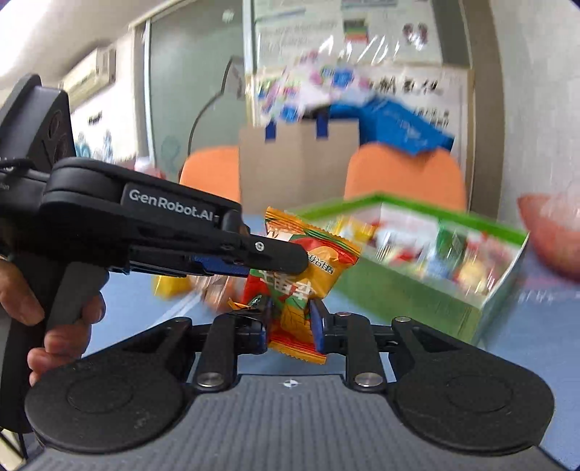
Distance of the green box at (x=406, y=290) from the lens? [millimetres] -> 202
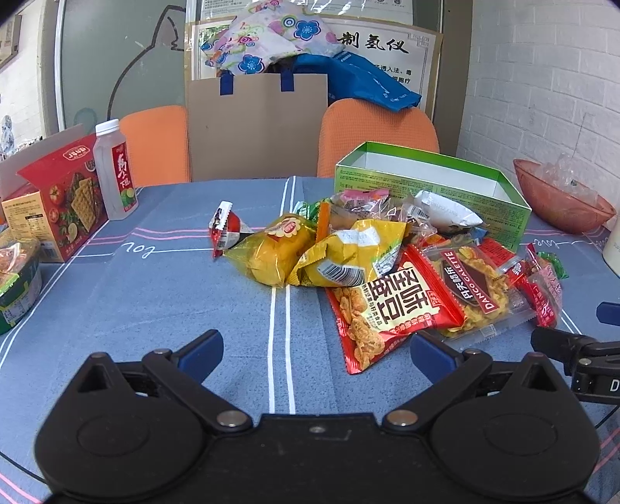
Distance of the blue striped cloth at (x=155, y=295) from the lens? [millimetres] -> 242
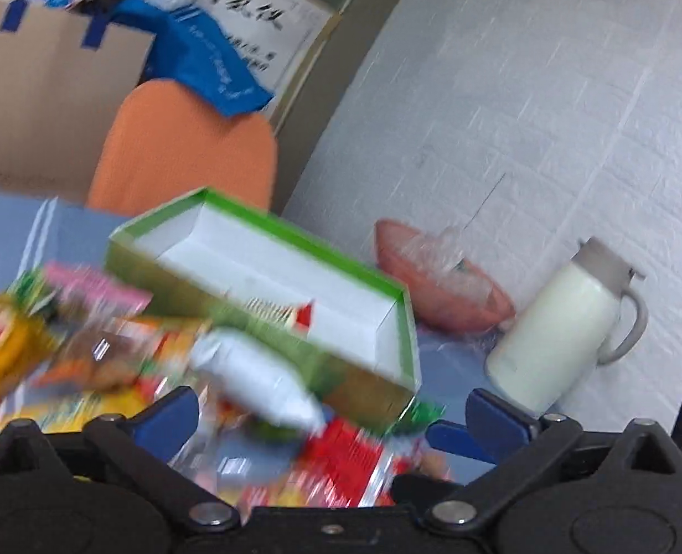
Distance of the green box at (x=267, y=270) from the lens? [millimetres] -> 494
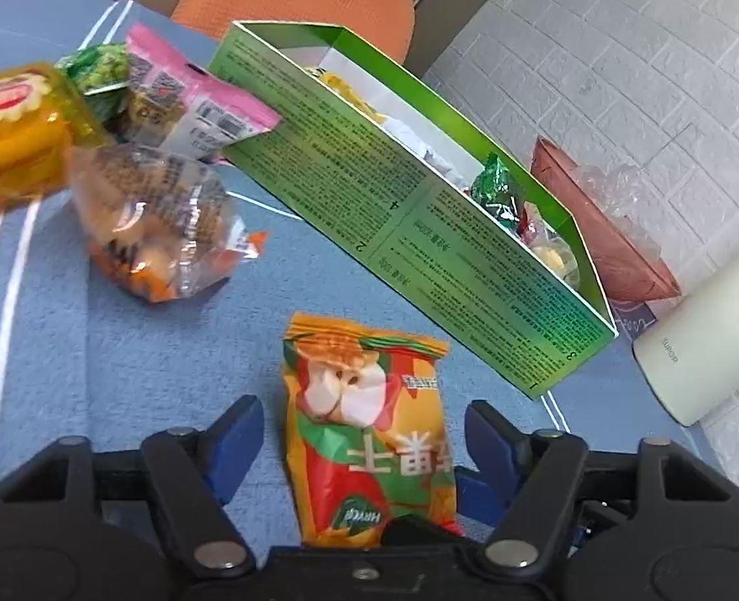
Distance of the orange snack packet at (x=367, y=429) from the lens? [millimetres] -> 141
